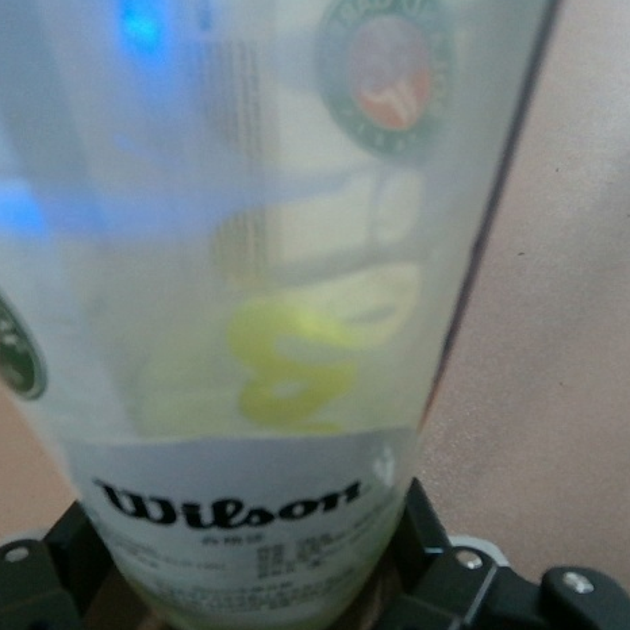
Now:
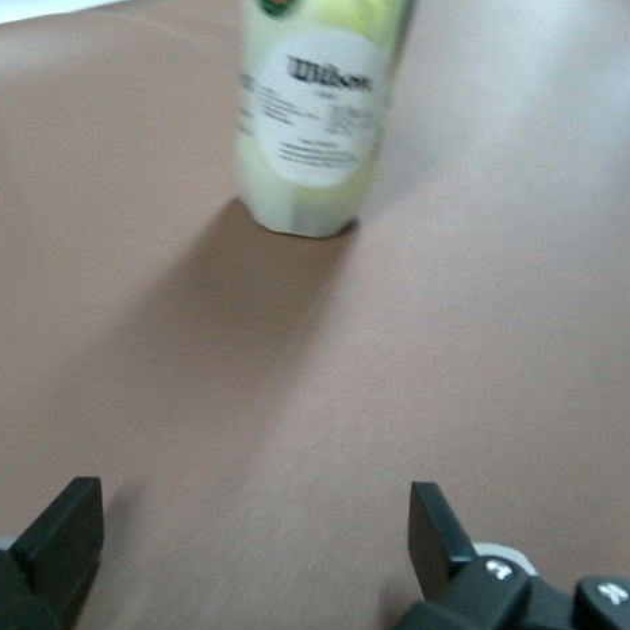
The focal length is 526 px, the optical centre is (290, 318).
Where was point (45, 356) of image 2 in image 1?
out of view
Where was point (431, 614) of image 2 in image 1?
on the gripper
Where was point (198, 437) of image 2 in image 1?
out of view
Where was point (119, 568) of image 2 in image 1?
out of view
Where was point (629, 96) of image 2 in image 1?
out of view
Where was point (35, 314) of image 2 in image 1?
out of view
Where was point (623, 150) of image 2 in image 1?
out of view
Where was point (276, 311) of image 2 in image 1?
out of view
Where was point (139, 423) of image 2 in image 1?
out of view
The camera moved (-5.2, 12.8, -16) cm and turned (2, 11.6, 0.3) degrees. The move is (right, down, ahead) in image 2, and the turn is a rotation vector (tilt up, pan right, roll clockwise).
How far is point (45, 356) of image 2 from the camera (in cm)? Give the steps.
In image 1: out of view, so can't triangulate
Depth: about 19.9 cm
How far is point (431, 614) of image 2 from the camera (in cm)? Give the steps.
In image 1: it moves with the camera, so can't triangulate
Depth: about 8.6 cm
